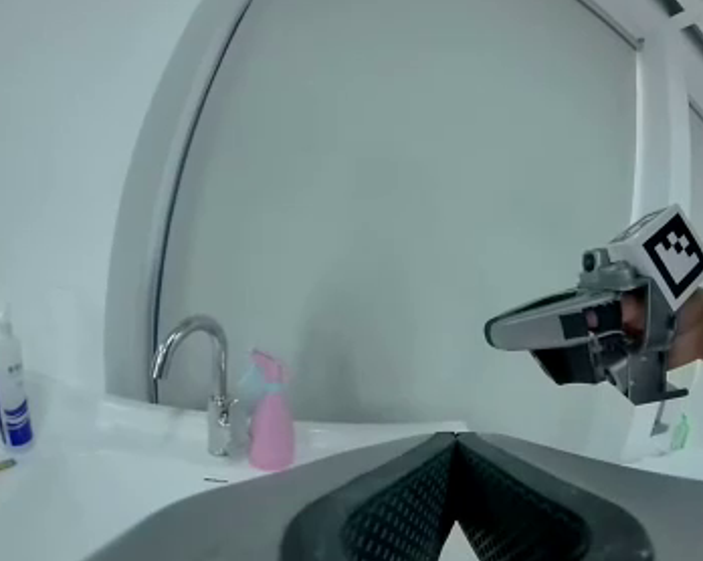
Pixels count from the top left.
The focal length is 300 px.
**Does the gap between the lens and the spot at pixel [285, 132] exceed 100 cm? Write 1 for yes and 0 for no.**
0

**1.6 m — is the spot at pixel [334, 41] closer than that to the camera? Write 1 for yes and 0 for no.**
1

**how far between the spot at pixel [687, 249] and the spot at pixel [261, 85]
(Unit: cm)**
90.8 cm

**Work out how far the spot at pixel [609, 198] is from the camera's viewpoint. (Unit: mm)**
861 mm

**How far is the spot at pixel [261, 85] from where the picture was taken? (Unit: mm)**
736 mm

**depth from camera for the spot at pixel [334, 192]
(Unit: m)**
0.769 m

